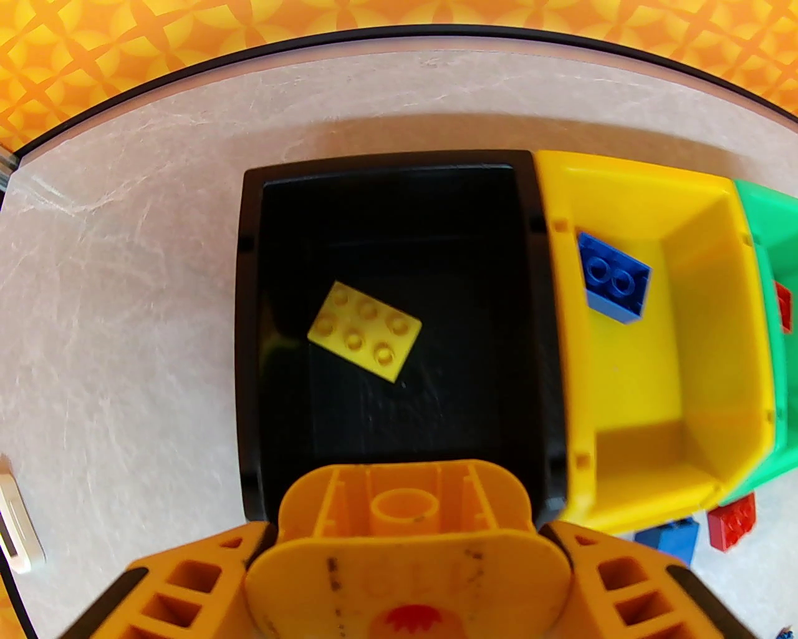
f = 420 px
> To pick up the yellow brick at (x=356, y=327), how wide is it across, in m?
Somewhere near 0.032 m.
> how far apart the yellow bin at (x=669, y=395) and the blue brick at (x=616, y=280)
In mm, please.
That's roughly 80 mm.
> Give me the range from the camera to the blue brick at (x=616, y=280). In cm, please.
20.6 cm, roughly.
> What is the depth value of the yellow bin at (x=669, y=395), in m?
Around 0.210 m.
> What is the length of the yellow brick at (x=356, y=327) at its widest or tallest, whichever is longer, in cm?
Approximately 4.8 cm.
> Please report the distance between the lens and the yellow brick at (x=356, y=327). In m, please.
I'd estimate 0.204 m.
